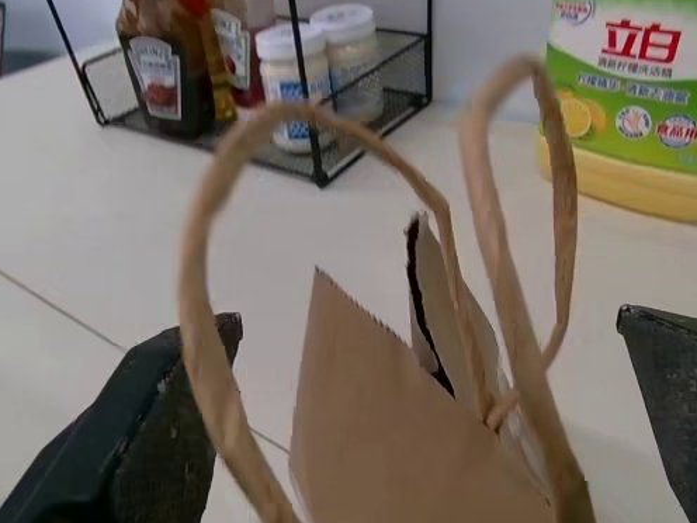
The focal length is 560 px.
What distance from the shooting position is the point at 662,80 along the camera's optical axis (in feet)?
1.066

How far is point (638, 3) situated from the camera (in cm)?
31.4

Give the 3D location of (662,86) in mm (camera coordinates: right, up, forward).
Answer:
(189, 105, 326)

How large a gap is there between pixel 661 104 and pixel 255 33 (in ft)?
1.059

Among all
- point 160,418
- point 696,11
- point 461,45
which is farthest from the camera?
point 461,45

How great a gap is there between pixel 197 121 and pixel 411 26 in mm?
219

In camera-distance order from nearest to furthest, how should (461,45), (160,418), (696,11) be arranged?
(160,418) < (696,11) < (461,45)

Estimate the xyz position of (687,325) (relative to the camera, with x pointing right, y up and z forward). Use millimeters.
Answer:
(52, -10, 82)

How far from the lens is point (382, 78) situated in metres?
0.548

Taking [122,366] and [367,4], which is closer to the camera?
[122,366]

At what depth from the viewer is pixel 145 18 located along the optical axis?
1.571 ft

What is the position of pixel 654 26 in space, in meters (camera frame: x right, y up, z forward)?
(0.176, 0.136, 0.314)

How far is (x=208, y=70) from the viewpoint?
0.518 meters

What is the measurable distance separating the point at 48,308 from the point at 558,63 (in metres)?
0.370

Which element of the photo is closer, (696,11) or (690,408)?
(690,408)

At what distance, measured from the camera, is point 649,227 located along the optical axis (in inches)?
14.51

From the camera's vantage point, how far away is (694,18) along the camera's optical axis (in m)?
0.300

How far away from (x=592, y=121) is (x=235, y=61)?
0.305 m

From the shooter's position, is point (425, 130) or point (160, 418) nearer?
point (160, 418)

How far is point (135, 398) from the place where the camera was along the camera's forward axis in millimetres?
69

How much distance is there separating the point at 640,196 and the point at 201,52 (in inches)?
15.02

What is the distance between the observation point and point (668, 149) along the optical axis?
1.120ft

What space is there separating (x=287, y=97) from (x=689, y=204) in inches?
12.09
